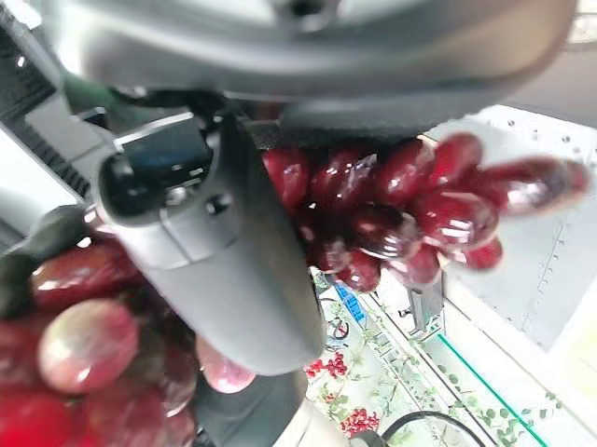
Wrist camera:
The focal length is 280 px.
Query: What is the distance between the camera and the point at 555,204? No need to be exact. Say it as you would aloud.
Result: four inches
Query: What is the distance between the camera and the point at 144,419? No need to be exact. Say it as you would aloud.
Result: four inches
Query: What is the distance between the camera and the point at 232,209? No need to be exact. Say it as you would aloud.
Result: two inches
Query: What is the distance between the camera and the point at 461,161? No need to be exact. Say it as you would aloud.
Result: four inches
